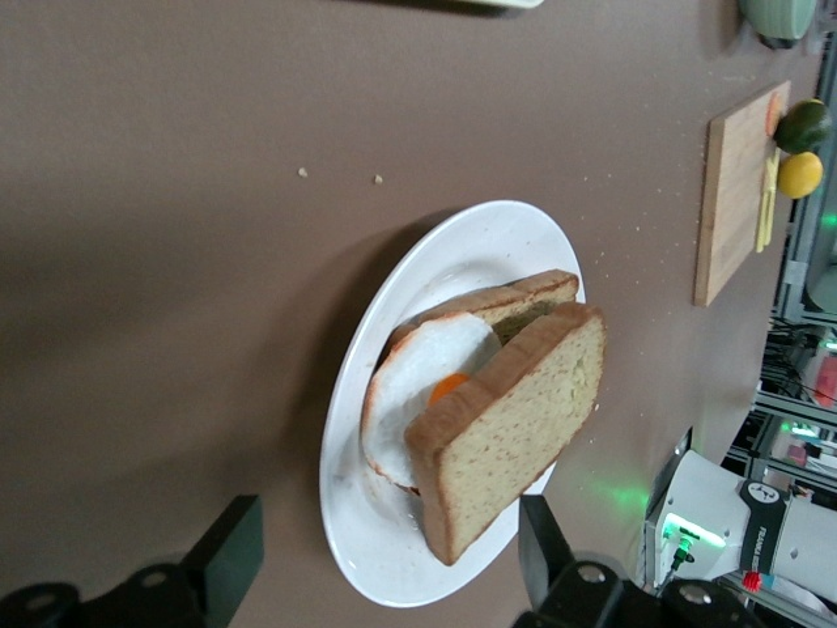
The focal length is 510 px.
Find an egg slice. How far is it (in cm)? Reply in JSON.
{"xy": [446, 349], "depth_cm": 24.6}
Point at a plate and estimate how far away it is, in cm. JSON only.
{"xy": [495, 242], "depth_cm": 26.7}
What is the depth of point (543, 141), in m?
0.33
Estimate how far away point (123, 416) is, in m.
0.17
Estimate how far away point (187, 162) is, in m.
0.17
